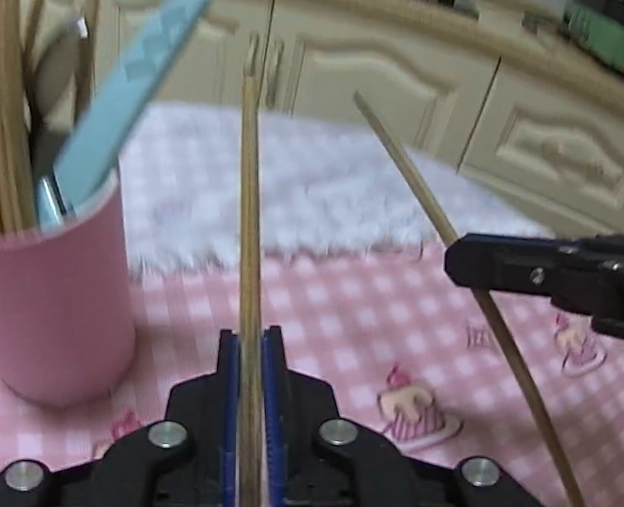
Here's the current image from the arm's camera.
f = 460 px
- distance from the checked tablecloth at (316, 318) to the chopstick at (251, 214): 5.2in
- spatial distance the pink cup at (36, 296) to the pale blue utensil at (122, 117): 2.8in
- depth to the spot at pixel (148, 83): 5.7in
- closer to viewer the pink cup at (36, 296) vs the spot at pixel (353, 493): the spot at pixel (353, 493)
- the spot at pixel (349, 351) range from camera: 10.2in
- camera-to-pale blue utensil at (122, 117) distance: 5.9in
